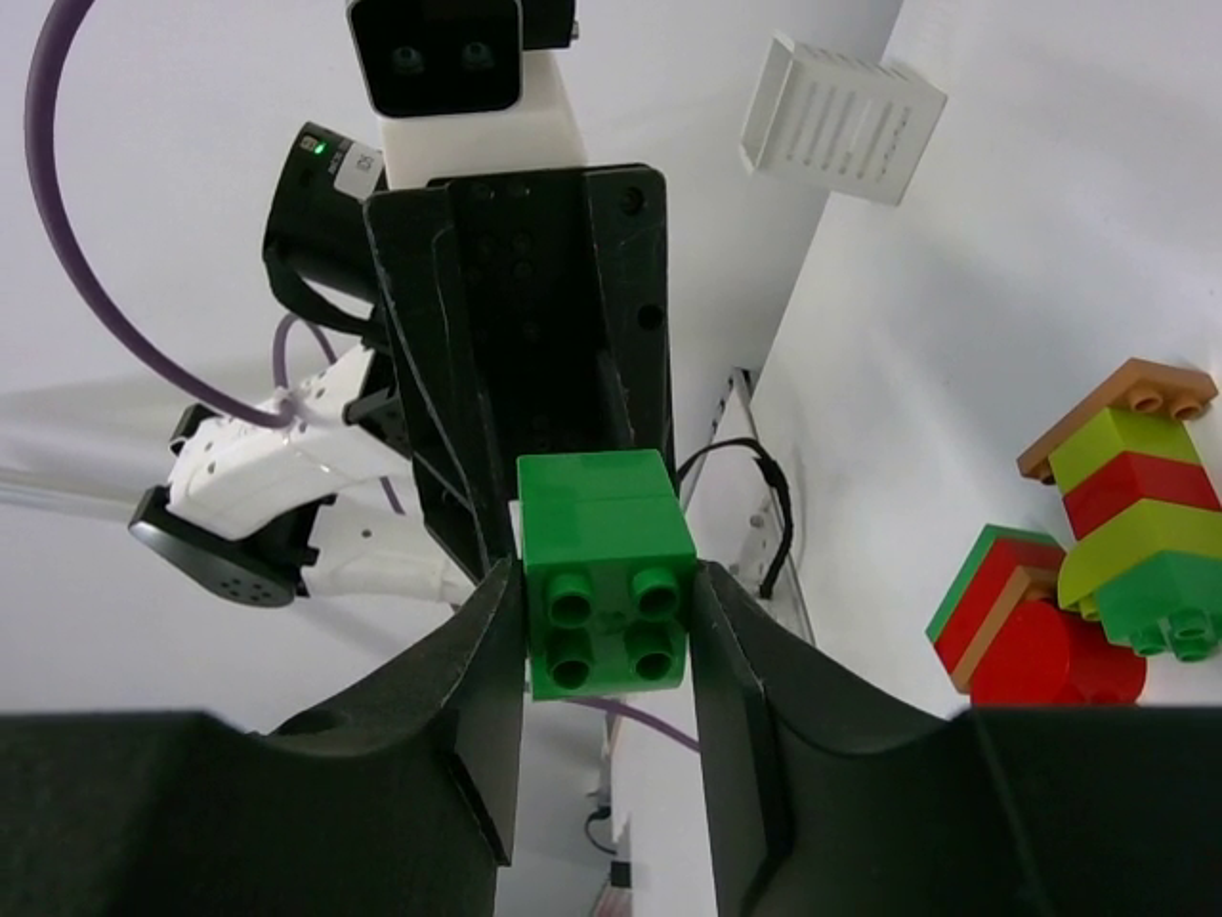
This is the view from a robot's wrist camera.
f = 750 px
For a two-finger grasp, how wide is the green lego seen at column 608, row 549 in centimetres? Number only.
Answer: 3.1
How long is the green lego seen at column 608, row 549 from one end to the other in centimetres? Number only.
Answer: 5.1
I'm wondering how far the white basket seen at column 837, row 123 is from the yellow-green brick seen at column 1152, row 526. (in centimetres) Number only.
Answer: 34.9
